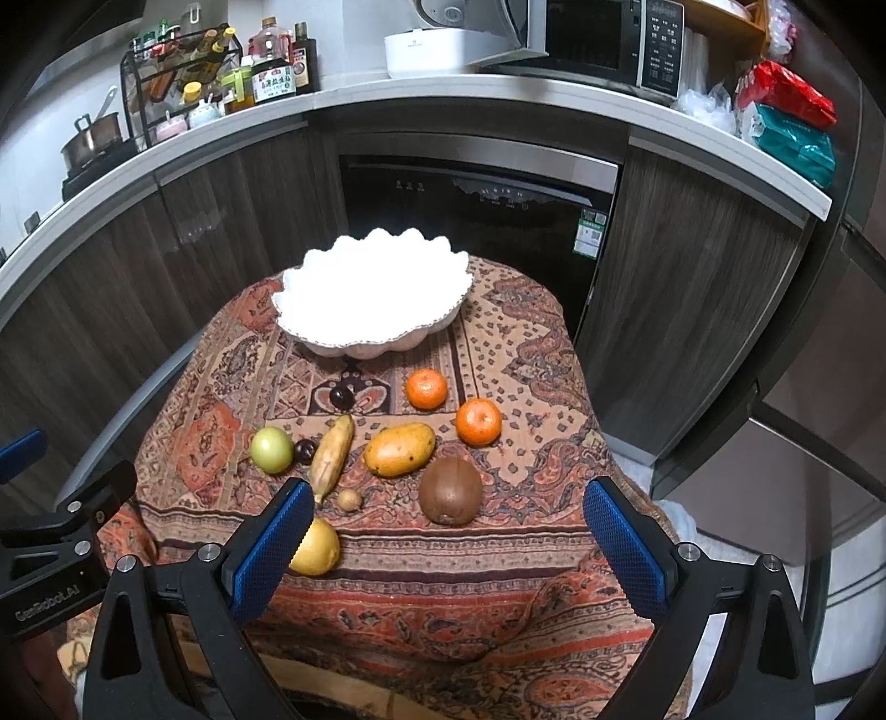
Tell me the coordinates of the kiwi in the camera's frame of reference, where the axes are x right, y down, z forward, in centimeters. 0.3, 9.1, 27.5
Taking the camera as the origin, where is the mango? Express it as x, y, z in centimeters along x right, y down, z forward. -4.4, 6.5, 31.8
